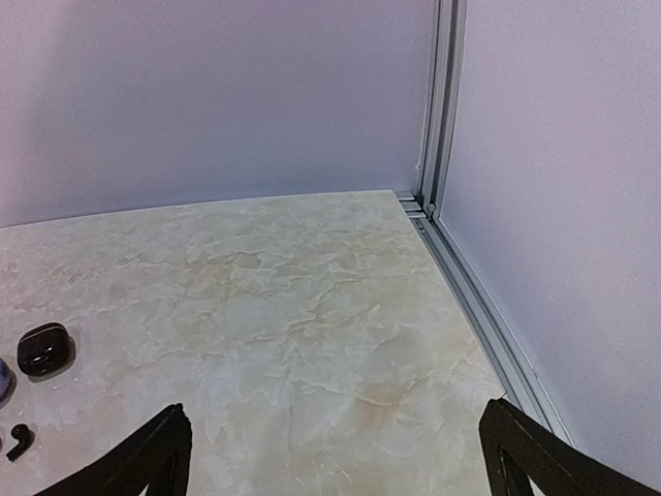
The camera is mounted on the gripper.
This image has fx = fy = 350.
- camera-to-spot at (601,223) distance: 197 millimeters
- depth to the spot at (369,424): 206 millimeters
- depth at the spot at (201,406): 211 millimeters
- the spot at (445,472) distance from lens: 174 millimeters
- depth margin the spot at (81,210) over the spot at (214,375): 204 millimeters
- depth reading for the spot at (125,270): 327 millimeters
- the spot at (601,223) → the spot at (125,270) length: 428 millimeters
